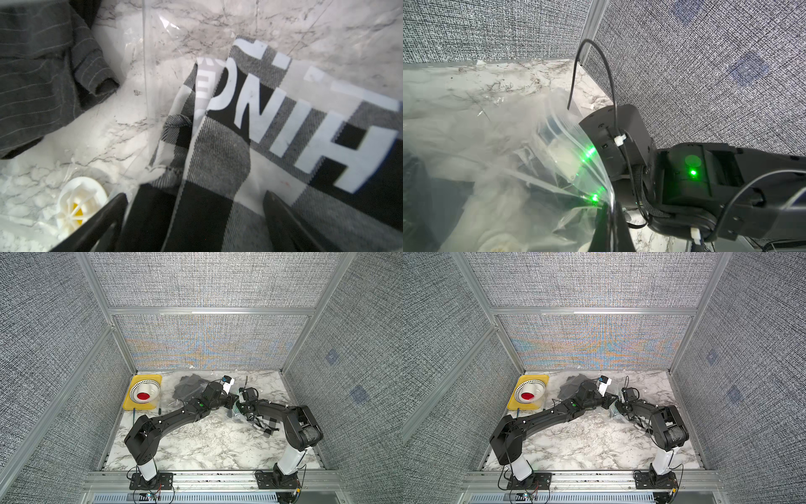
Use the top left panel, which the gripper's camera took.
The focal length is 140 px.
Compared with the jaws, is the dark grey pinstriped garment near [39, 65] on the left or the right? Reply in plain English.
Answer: Left, as far as I can tell.
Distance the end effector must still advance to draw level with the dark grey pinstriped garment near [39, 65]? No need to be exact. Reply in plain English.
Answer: 65 millimeters along the approach axis.
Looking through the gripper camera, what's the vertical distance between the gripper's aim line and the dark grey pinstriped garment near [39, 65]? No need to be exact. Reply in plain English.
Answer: Just 75 millimeters up.
